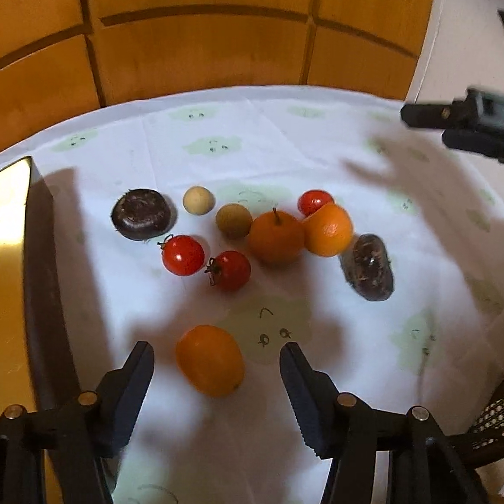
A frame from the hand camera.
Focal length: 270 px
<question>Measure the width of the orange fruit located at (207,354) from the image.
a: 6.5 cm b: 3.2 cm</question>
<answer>b</answer>
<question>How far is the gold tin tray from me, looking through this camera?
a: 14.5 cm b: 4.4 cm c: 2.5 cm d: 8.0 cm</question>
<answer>a</answer>
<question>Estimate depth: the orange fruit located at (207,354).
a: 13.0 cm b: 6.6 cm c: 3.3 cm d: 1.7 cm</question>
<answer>a</answer>
